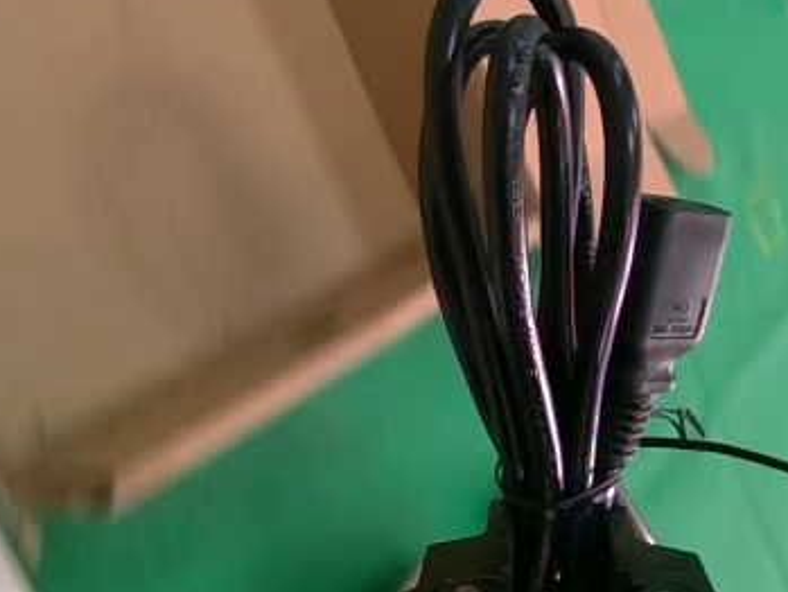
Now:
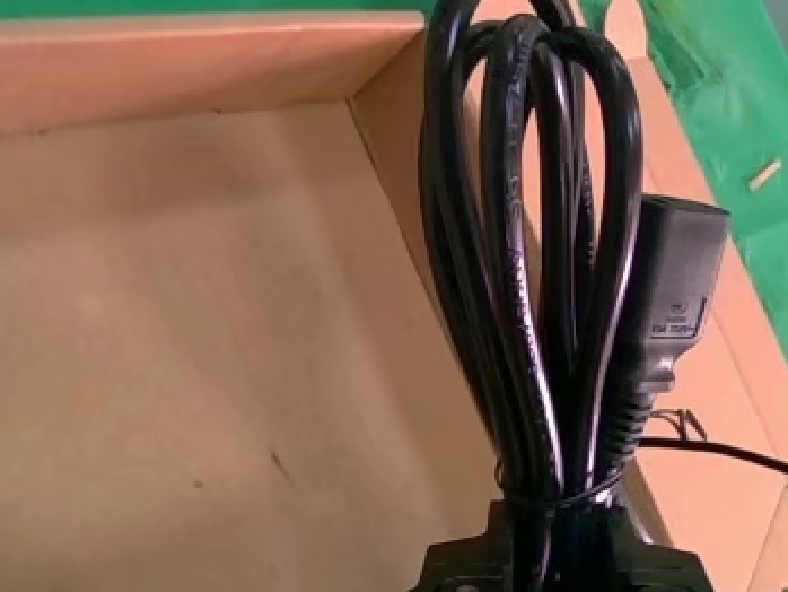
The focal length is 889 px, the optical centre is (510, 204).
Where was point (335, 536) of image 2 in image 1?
[181, 74]
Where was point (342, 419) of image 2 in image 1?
out of view
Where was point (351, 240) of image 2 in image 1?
out of view
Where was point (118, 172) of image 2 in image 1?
out of view
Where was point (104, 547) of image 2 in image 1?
out of view
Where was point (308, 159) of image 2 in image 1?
out of view
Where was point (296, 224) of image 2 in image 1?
out of view
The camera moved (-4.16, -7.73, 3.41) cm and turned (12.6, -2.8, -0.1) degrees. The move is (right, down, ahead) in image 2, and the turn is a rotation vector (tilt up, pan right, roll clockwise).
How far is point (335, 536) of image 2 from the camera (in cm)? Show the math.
Match in image 1: (181, 74)
Lens distortion: small
Corrected for the turn = (181, 74) rotated by (-12.6, 2.8, 0.1) degrees = (232, 271)
Parallax in y = 271 − 536 = -265 px
Pixels from centre = 271 − 204 = 67 px
Depth = (focal length × move down − pixels from centre × move ahead) ÷ parallax = (889 × (-7.73) − 67 × 3.41) ÷ (-265) = (-6871.97 − 228.47) ÷ (-265) = -7100.44 ÷ (-265) = 26.8 cm
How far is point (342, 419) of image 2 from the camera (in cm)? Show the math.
Match in image 1: out of view, so can't triangulate
Estimated depth ≈ 28.1 cm
